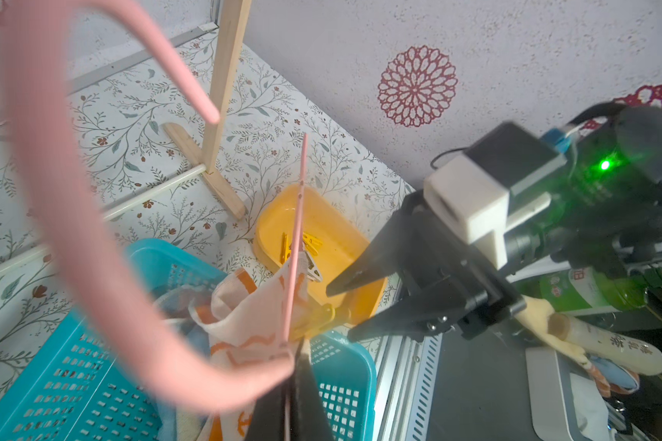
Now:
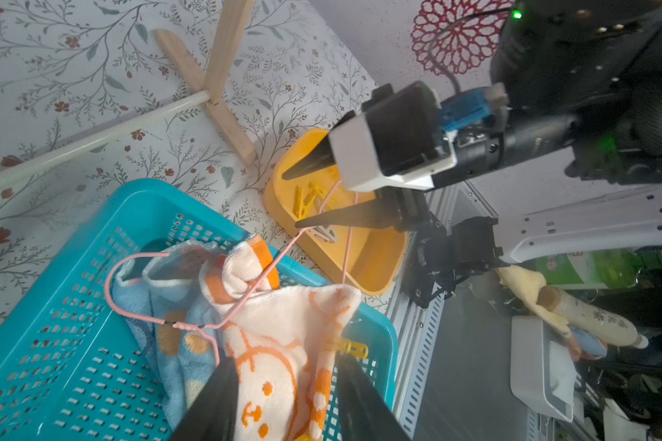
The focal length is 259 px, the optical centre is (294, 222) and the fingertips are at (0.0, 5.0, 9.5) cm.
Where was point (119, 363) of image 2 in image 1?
[124, 397]
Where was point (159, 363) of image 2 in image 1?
[157, 398]
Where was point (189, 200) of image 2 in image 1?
[182, 252]
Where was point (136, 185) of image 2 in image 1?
[140, 244]
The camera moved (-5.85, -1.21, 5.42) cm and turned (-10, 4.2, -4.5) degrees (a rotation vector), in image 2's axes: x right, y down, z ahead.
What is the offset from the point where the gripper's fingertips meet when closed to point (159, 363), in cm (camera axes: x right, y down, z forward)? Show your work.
Match in image 1: (157, 398)
Lens distortion: small, but non-square pixels can throw off triangulation
Estimated depth ≈ 26.0 cm
Right of the camera ≈ -13.5 cm
Down from the camera ≈ 13.3 cm
Offset = (right, down, depth) - fingertips = (-13.5, 13.3, 26.0) - (0.0, 5.0, 9.5) = (-13.5, 8.3, 16.5) cm
Would the fingertips close on that exact spot? no
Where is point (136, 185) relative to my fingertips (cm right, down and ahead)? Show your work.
Match in image 1: (140, 244)
Lens distortion: small
Corrected for the turn = (140, 244) rotated by (10, -4.2, 4.5) degrees = (113, 185)
Disparity in x = 113 - 136 = -23 px
Pixels from centre = 113 - 294 = -181 px
Depth = (focal length · move right - pixels from centre · move ahead) / disparity = (259 · (-5.85) - (-181) · 5.42) / (-23) = (-1515.15 - (-981.02)) / (-23) = -534.13 / (-23) = 23.2 cm
Right of the camera ≈ -14.2 cm
Down from the camera ≈ -3.1 cm
Offset = (right, down, depth) - fingertips = (-14.2, -3.1, 23.2) - (0.0, 5.0, 9.5) = (-14.2, -8.1, 13.7) cm
Would the fingertips close on that exact spot? no
